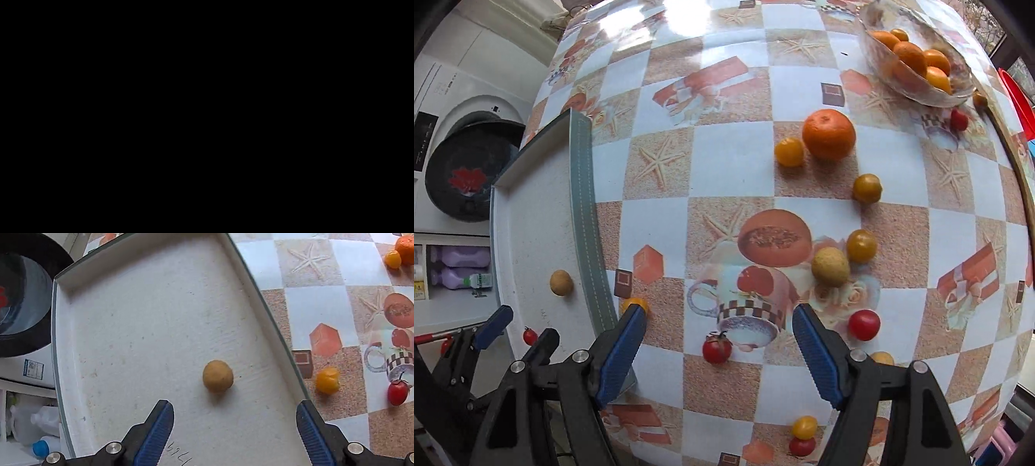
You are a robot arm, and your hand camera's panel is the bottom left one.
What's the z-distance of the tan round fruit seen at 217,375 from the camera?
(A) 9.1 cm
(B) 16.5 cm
B

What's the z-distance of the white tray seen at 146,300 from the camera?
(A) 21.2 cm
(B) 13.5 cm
A

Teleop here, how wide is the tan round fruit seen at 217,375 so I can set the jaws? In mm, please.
24 mm.

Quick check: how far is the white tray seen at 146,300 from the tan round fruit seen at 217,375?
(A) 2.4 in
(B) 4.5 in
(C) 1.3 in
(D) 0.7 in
B

